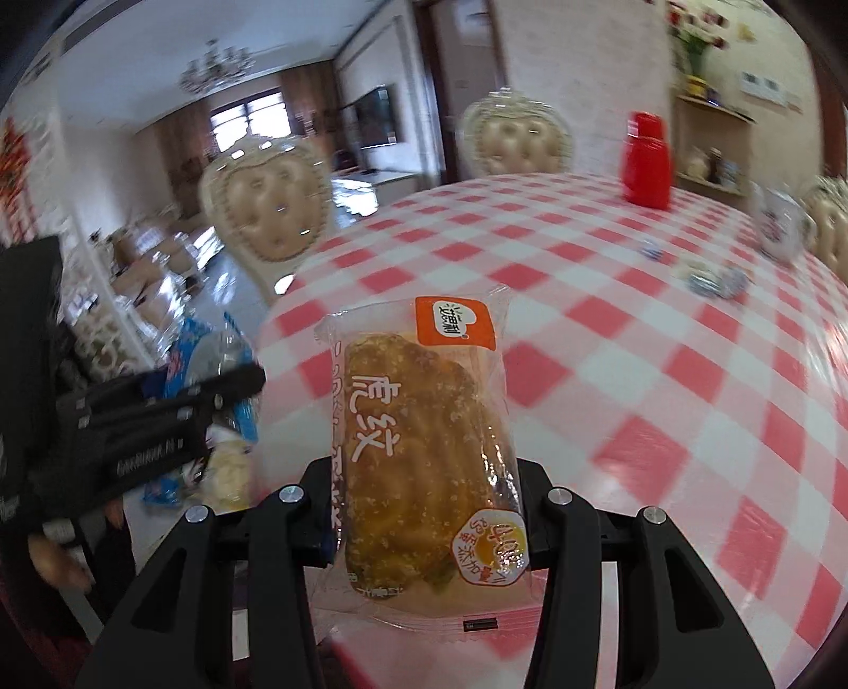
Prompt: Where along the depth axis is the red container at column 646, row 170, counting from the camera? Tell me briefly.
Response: 52.8 centimeters from the camera.

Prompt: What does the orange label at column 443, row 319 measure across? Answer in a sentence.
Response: I'd estimate 2.6 centimeters.

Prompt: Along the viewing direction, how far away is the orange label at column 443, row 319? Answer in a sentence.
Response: The orange label at column 443, row 319 sits about 10.8 centimeters away.

